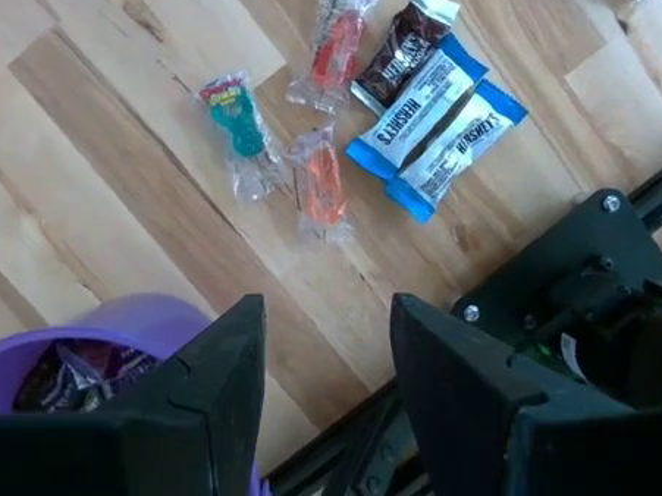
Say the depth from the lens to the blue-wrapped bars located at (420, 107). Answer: The camera sees the blue-wrapped bars located at (420, 107) at a depth of 27.7 cm.
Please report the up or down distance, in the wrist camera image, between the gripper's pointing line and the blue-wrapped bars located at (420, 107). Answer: In the tool frame, the blue-wrapped bars located at (420, 107)'s up/down displacement from the approach line is 2.6 cm up.
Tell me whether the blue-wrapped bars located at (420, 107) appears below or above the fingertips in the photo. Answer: In the photo, the blue-wrapped bars located at (420, 107) is above the fingertips.
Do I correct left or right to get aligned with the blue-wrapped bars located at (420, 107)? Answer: In the photo, the blue-wrapped bars located at (420, 107) are found to the right of the gripper.
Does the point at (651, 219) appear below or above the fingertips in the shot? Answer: The point at (651, 219) appears above the fingertips in the shot.
